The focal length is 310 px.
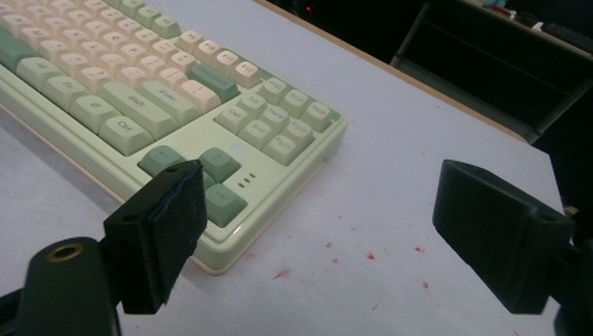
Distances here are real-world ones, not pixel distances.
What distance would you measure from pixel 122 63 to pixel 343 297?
20.1 cm

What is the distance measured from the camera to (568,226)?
6.4 cm

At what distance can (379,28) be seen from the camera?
161.9 centimetres

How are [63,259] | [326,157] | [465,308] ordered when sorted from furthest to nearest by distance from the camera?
[326,157]
[465,308]
[63,259]

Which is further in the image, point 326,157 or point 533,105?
point 533,105

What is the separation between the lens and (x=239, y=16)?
423 millimetres

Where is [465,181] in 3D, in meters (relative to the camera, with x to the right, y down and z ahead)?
(0.047, 0.004, 0.085)

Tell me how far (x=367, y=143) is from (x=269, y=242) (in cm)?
15.1

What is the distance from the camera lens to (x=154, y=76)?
208mm

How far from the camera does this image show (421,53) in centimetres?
154.5

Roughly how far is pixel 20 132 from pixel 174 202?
6.44 inches

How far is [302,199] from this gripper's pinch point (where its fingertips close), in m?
0.095

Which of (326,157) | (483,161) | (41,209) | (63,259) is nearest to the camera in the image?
(63,259)

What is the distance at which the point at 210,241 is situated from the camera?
0.460 feet

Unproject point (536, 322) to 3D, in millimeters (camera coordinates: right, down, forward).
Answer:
(154, 99, 193)

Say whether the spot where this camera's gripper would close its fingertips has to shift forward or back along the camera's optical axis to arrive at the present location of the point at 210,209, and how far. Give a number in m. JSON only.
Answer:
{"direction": "forward", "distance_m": 0.033}

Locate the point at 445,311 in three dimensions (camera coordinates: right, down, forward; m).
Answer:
(0.087, 0.084, 0.176)

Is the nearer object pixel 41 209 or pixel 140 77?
pixel 41 209

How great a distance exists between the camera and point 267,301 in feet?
0.487

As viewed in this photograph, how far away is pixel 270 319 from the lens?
143 mm

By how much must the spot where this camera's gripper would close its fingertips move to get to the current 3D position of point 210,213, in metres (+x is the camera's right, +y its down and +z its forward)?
(-0.050, 0.015, 0.033)

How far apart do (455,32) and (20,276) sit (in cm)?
171.7

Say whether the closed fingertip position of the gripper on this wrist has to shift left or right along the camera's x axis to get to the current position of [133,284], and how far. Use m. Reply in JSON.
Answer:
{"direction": "left", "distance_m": 0.044}

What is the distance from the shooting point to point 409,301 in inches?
6.83

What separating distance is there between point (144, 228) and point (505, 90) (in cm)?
179.3

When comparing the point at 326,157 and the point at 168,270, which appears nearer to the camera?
the point at 168,270

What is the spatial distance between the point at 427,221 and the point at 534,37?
132.4 cm
